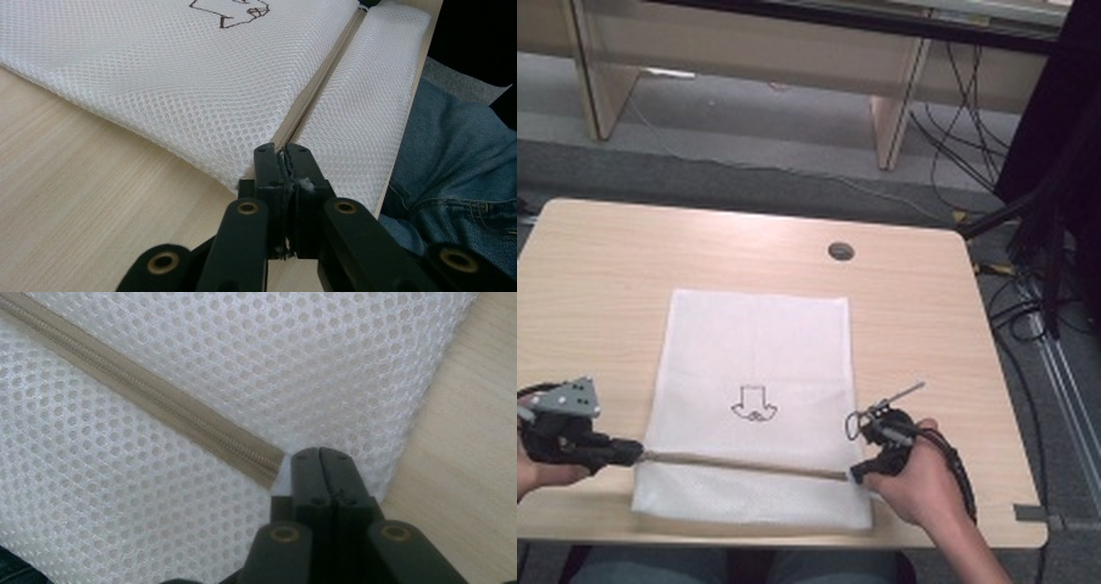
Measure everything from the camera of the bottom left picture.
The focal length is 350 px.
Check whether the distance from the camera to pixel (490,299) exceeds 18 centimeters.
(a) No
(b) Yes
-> a
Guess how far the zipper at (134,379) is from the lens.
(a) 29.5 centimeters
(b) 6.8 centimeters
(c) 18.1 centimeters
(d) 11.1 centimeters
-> d
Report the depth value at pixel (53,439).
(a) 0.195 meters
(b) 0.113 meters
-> b
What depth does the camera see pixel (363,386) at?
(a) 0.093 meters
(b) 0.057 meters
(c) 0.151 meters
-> a
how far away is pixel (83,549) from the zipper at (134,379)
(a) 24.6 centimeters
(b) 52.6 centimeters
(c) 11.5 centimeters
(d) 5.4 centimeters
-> d
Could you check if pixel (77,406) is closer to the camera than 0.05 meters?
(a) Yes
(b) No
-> b
